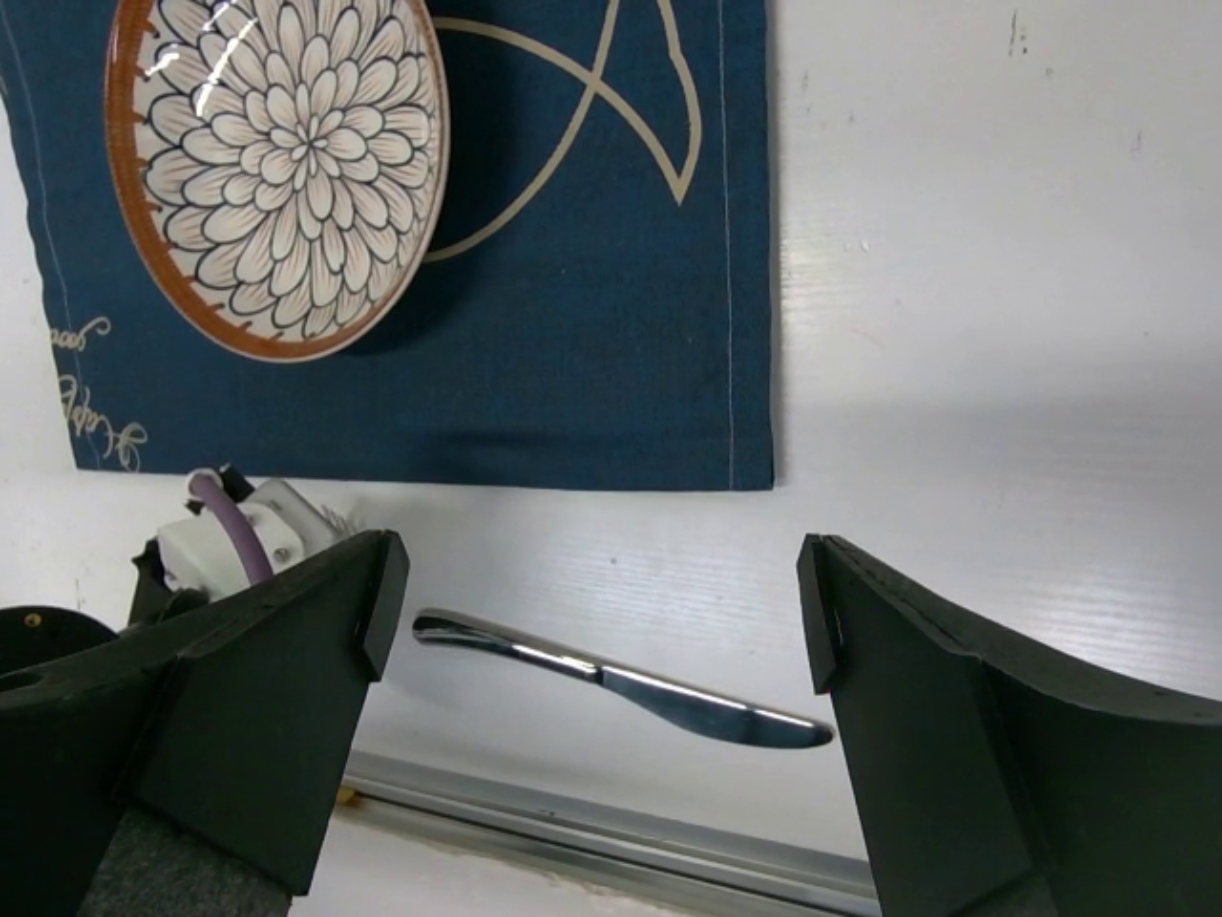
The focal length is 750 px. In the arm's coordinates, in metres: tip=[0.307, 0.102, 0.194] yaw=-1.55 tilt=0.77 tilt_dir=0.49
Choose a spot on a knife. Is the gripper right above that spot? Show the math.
Knife: pixel (611, 679)
Where the gripper would land: (791, 421)
Error right in the picture ≈ -0.083 m
Error up in the picture ≈ -0.133 m
Picture right, in the arm's axes = (cos(yaw), sin(yaw)) = (cos(-1.55), sin(-1.55)) = (0.021, -1.000)
Picture up, in the arm's axes = (-sin(yaw), cos(yaw)) = (1.000, 0.021)
Move = error right × picture right + error up × picture up = -0.083 × (0.021, -1.000) + (-0.133) × (1.000, 0.021) = (-0.135, 0.080) m
Goal = tip + move = (0.307, 0.102) + (-0.135, 0.080) = (0.172, 0.182) m
Distance to move = √((-0.135)² + 0.080²) = 0.157 m
Lined up (within 0.02 m)? 0.157 ≥ 0.02, so no
